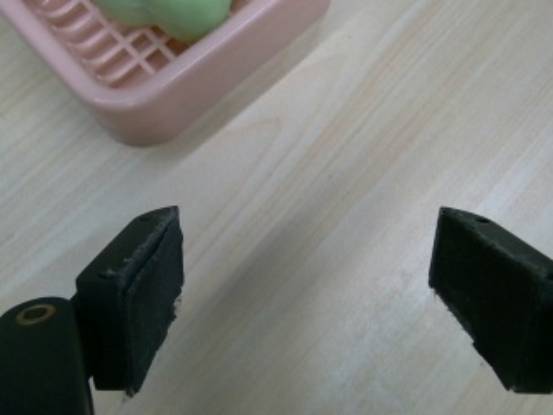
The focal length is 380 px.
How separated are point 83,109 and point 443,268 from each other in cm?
14.7

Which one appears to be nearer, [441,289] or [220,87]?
[441,289]

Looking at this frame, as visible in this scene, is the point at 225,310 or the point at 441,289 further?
the point at 225,310

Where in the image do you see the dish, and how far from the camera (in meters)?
(194,82), 0.133 meters

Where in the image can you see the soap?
(163, 16)

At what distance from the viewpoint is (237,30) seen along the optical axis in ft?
0.428

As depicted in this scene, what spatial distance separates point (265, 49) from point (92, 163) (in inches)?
3.32

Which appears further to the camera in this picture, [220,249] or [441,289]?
[220,249]

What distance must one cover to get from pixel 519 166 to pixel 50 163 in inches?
7.87

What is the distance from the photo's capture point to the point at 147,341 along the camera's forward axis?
0.074m

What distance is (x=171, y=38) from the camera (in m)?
0.144

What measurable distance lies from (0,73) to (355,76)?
150mm

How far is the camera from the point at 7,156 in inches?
5.83

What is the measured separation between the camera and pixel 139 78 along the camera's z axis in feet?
0.474

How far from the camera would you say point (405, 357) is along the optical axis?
0.149 m

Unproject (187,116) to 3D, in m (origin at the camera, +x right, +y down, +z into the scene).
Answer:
(-0.035, -0.036, 0.149)

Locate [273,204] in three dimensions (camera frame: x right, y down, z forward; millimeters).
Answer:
(-1, -1, 154)

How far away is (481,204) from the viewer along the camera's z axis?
6.37 inches

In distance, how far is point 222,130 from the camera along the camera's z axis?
15.7cm
